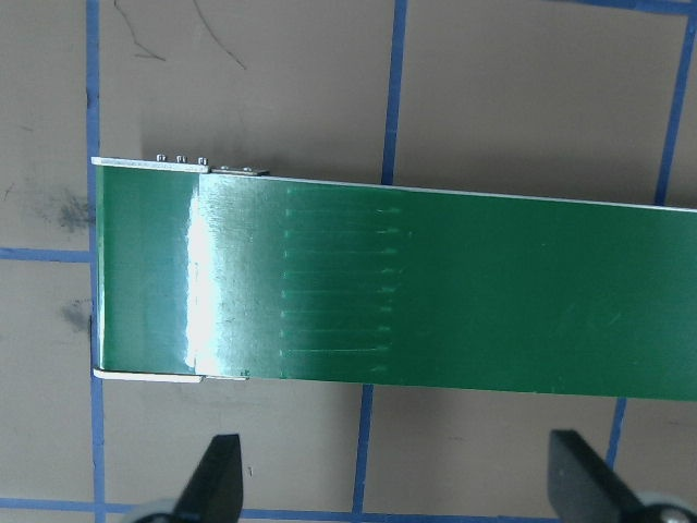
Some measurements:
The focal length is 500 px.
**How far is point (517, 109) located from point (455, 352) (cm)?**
Roughly 21.0 cm

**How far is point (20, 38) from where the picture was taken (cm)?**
Roughly 39.4 cm

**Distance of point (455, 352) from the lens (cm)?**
Roughly 38.4 cm

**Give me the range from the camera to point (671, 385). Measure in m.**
Roughly 0.402 m

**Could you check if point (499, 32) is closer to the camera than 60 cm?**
Yes

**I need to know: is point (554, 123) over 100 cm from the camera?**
No

